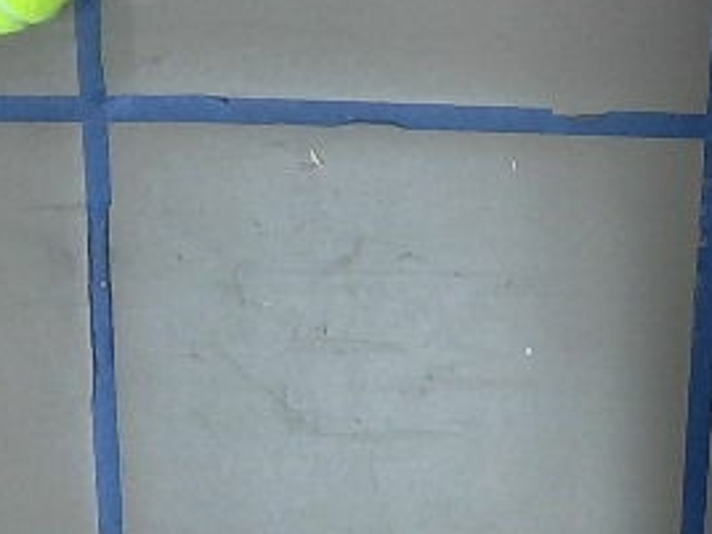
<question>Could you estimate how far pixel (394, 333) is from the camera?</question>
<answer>0.496 m</answer>
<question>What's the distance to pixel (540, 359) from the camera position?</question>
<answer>0.488 m</answer>
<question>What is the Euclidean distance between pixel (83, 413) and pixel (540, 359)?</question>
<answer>0.186 m</answer>
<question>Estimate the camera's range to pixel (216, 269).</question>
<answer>0.503 m</answer>
